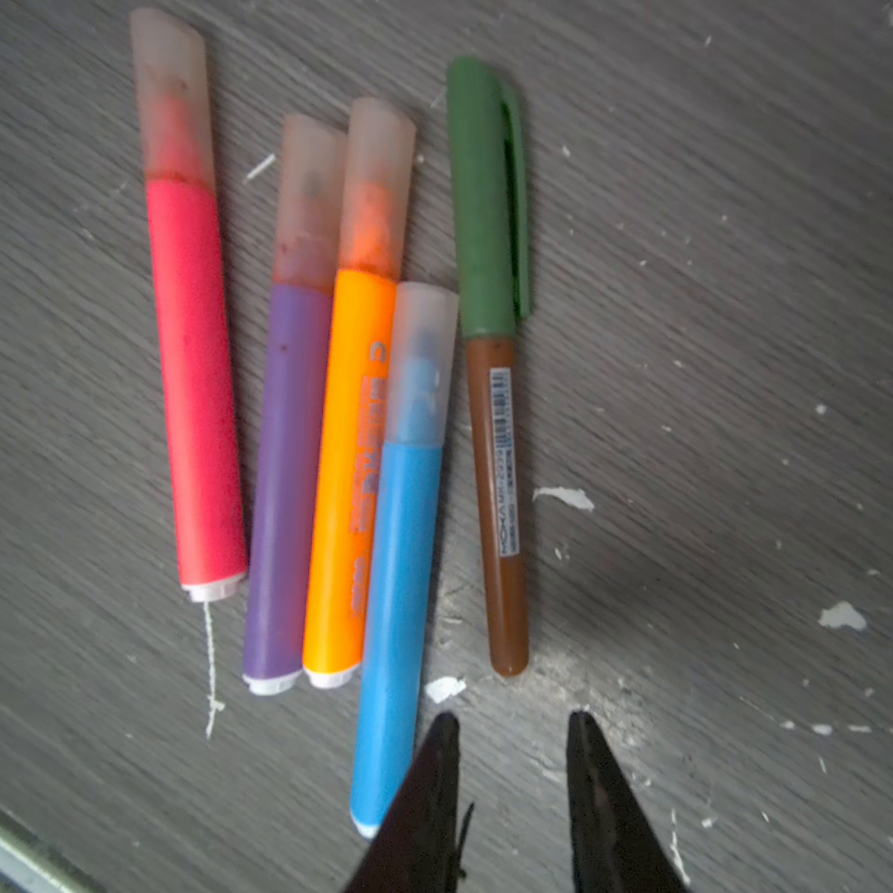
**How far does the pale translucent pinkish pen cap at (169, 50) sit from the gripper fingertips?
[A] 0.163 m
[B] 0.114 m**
[A] 0.163 m

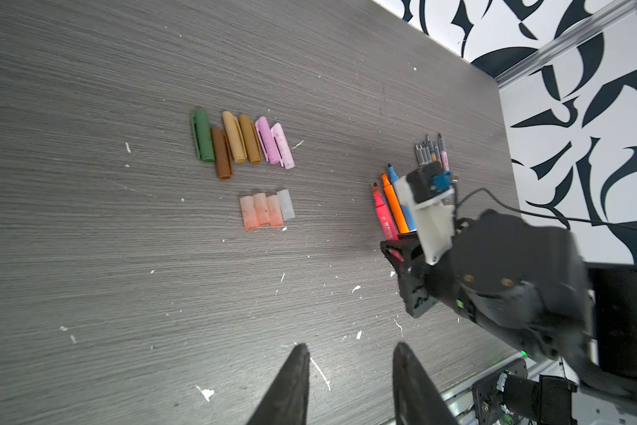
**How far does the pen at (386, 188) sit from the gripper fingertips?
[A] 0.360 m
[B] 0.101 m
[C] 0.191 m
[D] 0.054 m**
[A] 0.360 m

